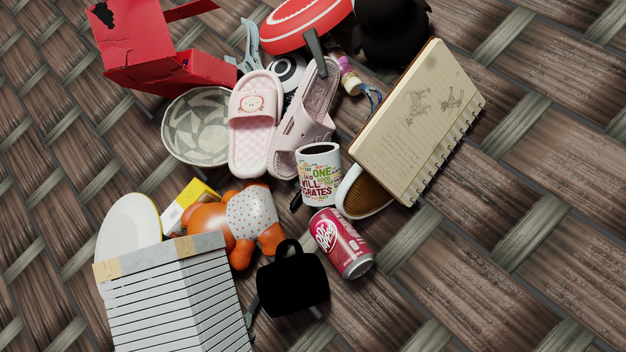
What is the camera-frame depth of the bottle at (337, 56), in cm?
87.4
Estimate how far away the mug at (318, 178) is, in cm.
77.3
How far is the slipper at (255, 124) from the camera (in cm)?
83.3
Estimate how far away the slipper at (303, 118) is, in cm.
80.3
